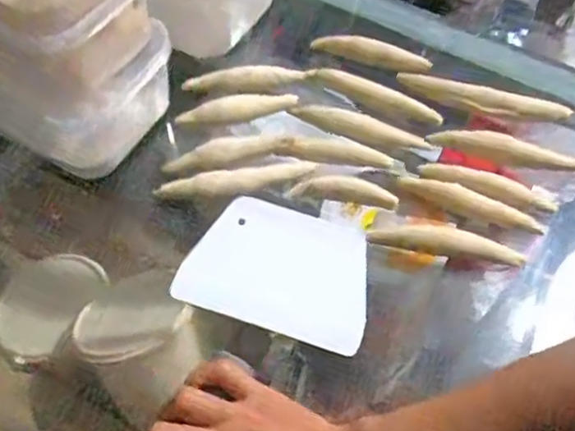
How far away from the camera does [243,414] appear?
43.5 centimetres

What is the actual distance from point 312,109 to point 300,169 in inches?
2.88

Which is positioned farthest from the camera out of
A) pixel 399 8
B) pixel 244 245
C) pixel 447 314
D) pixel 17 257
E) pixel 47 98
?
pixel 447 314

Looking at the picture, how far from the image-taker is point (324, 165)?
1.892 feet

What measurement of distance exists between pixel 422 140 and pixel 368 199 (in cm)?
8.1

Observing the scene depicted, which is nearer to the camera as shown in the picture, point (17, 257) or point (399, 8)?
point (399, 8)

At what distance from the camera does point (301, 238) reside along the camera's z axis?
55.3 centimetres

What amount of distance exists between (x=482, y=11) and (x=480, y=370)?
63.4 cm

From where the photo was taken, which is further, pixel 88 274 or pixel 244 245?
pixel 88 274

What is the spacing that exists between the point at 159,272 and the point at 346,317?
62.3cm

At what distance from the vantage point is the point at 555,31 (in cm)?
170.8

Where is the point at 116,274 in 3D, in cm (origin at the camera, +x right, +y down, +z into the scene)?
(-27.7, 9.5, 107.6)

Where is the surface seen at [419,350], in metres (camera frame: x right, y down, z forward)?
(0.243, 0.250, 1.217)

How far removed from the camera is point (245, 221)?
21.89 inches

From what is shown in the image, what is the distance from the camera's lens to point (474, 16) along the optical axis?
1.028 m

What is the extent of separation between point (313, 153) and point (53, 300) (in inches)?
25.48

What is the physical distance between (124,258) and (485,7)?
2.293 ft

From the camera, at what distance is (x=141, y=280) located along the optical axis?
3.558 ft

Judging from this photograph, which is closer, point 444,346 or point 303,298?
point 303,298

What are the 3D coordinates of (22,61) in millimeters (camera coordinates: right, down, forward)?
(-186, -108, 463)

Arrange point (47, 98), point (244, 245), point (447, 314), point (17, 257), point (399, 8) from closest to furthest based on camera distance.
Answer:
point (47, 98) < point (244, 245) < point (399, 8) < point (17, 257) < point (447, 314)

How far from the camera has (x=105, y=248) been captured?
1.070 m

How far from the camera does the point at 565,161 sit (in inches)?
23.94
